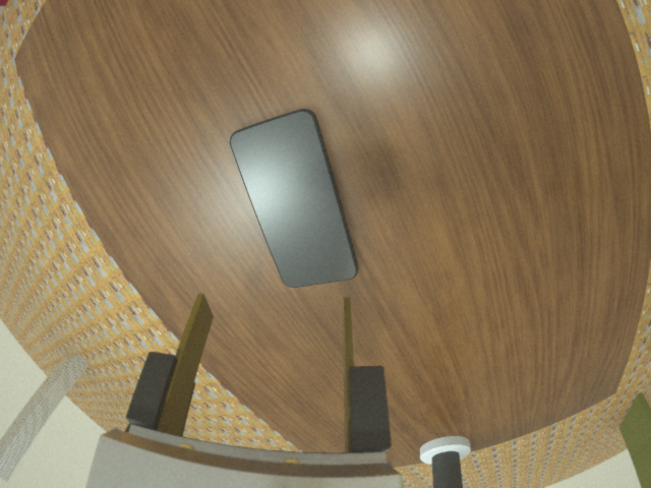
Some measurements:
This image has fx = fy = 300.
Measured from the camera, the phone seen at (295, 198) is 23.7 cm away.
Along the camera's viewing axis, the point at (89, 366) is 181.1 cm out.
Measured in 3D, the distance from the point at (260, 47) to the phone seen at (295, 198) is 12.4 cm.
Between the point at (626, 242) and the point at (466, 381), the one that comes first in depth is the point at (626, 242).
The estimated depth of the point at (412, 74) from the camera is 18.7 cm.
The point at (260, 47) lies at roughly 19.0 cm from the camera.
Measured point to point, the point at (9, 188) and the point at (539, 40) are 228.3 cm apart.
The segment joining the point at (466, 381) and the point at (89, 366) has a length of 273.3 cm.
